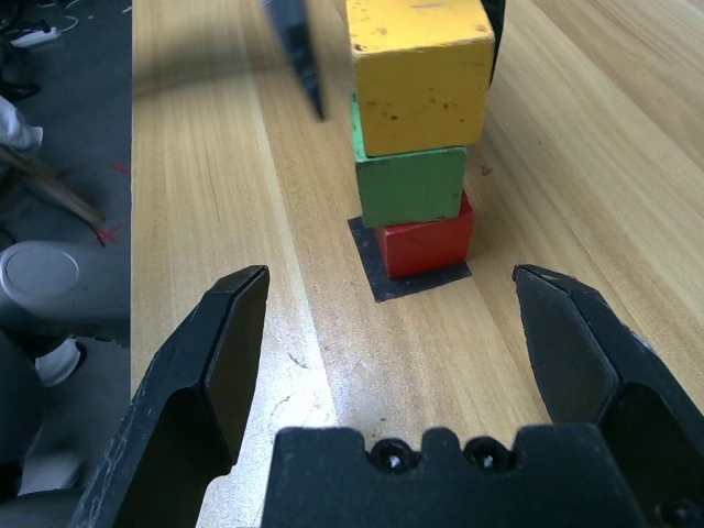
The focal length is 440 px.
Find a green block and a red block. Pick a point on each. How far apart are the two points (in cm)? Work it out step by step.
Green block: at (409, 185), depth ~ 16.1 cm
Red block: at (424, 245), depth ~ 19.4 cm
Difference across the image ~ 2.4 cm
Depth difference = 19.4 - 16.1 = 3.3 cm
Distance = sqrt(difference across the image**2 + depth difference**2) = sqrt(2.4**2 + 3.3**2) = 4.1 cm
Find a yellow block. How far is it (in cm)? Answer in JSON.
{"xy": [419, 77], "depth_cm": 12.7}
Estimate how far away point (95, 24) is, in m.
1.934
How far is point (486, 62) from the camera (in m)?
0.125
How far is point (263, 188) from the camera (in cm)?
25.7
